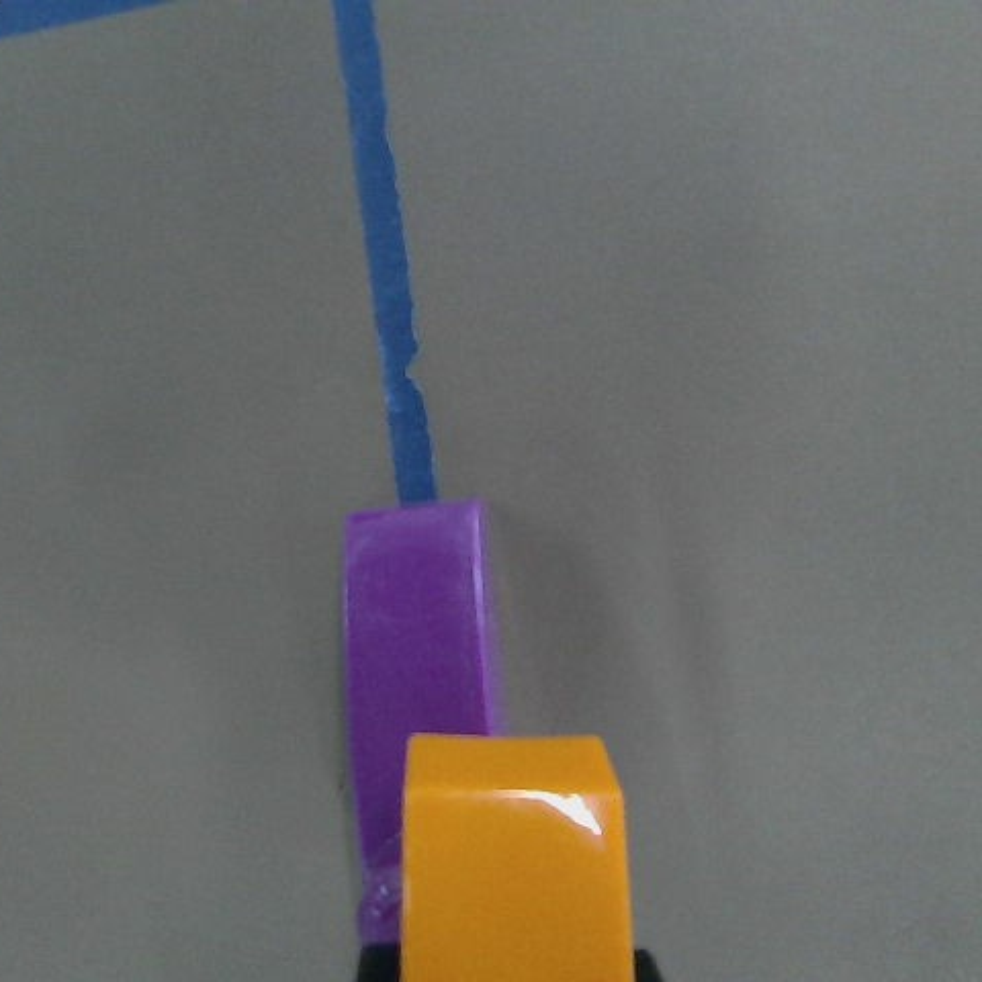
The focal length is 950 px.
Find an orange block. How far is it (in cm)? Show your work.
Pixel: (516, 839)
Opposite edges: (404, 858), (625, 858)
Apparent size = 625 - 404 = 221 px
Real size ≈ 3.0 cm
Distance = focal length × real size / apparent size = 950 × 3.0 / 221 = 12.9 cm
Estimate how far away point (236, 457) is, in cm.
23.7
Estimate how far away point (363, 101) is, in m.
0.228
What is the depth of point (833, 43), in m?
0.213
